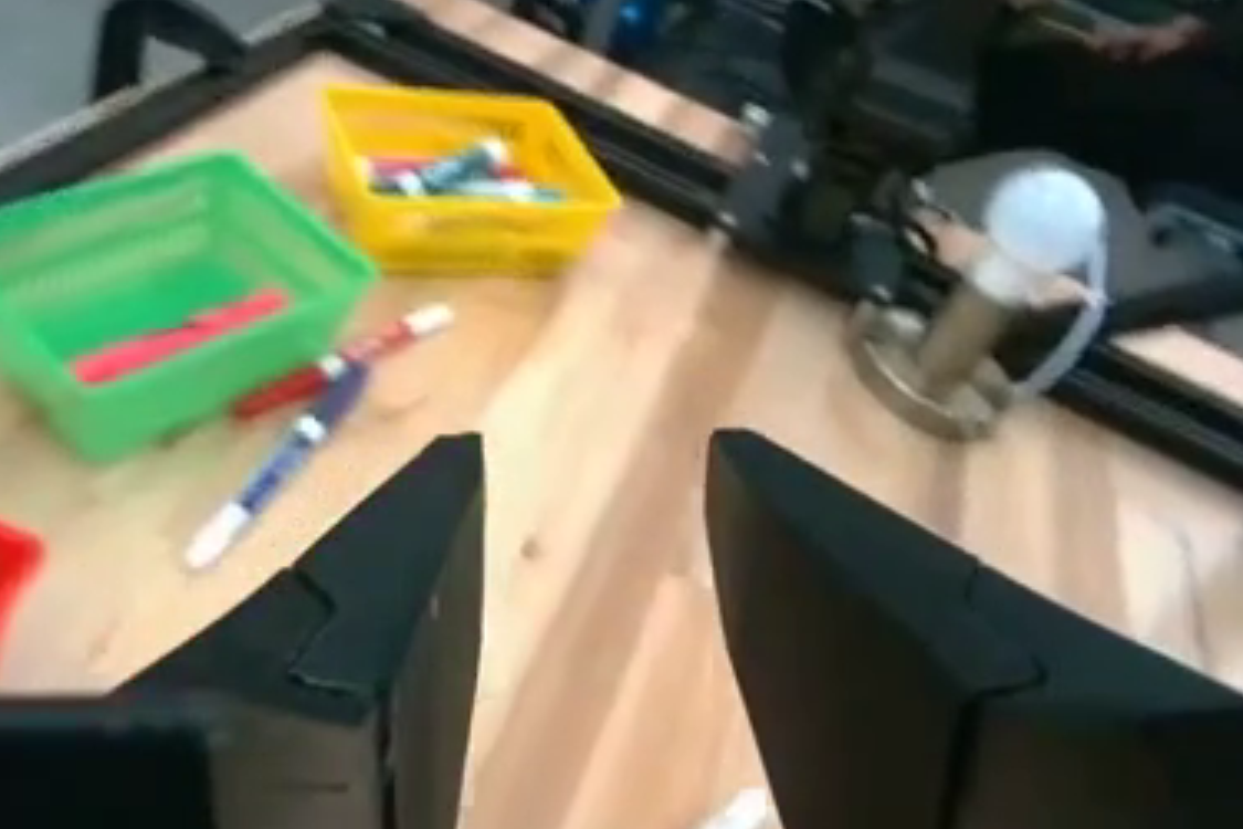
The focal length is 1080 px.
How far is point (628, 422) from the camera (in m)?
0.546
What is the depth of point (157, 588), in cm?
39.7
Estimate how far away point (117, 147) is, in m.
0.586
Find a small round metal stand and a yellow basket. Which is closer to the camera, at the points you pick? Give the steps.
Small round metal stand: at (886, 333), depth ≈ 65.3 cm
Yellow basket: at (439, 237), depth ≈ 57.6 cm
Depths: 57.6 < 65.3
Closer: yellow basket
